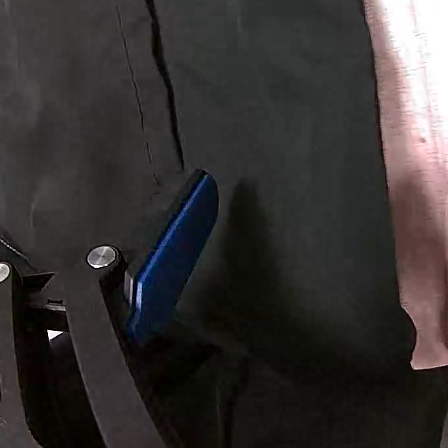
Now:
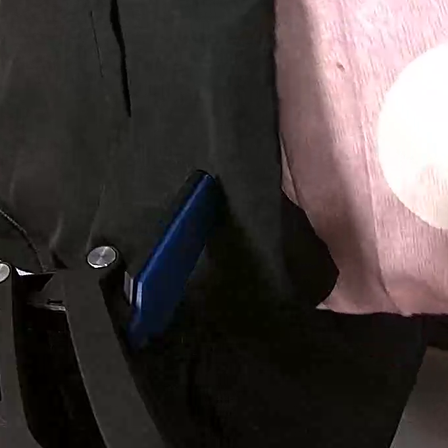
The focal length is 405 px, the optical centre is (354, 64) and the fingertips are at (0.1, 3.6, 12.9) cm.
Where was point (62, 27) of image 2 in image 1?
[87, 48]
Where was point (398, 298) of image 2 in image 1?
out of view
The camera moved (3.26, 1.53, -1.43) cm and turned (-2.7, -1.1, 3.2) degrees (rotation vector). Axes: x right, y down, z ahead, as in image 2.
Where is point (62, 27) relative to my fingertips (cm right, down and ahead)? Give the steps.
Same point in image 1: (87, 48)
Lens distortion: too large to triangulate
Estimated depth ≈ 20.9 cm
Right of the camera ≈ -18.7 cm
Down from the camera ≈ -2.4 cm
Offset = (right, down, depth) - fingertips = (-18.7, -2.4, 20.9) - (0.1, 3.6, 12.9) = (-18.8, -6.0, 8.0) cm
Between the fingers? no
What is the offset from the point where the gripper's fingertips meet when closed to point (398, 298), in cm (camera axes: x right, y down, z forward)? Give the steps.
Same point in image 1: out of view, so can't triangulate
Estimated depth ≈ 15.4 cm
Right of the camera ≈ 1.9 cm
Down from the camera ≈ 10.2 cm
Offset = (right, down, depth) - fingertips = (1.9, 10.2, 15.4) - (0.1, 3.6, 12.9) = (1.8, 6.6, 2.5) cm
Between the fingers? no
